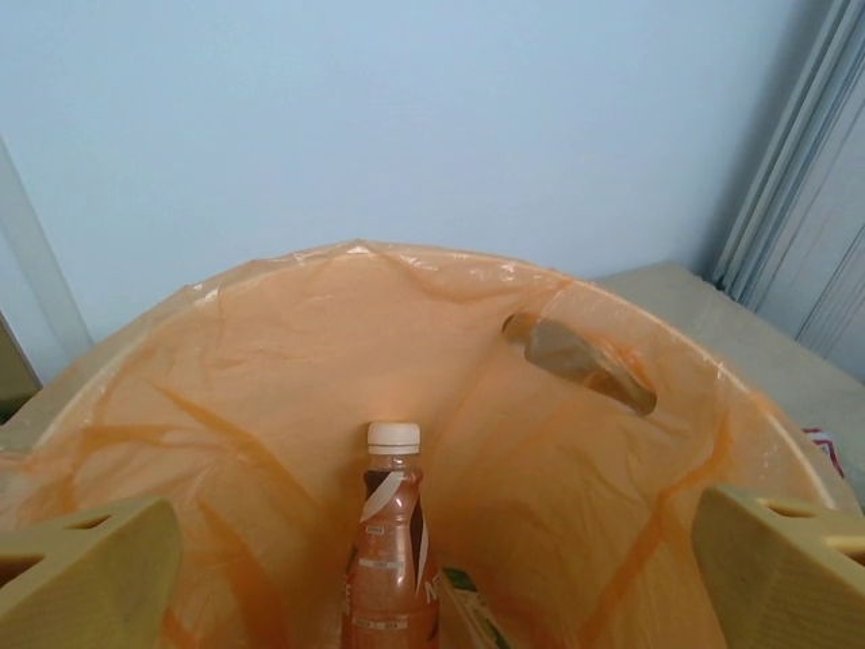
sideways alignment to the handle cut-out (centimeters; positive means right) ... 7.6
lateral correction for the liner ... left
sensor-to-handle cut-out distance (centimeters) ... 26.6
the liner ahead of fingertips along the gripper's pointing direction (centimeters) ... 18.6
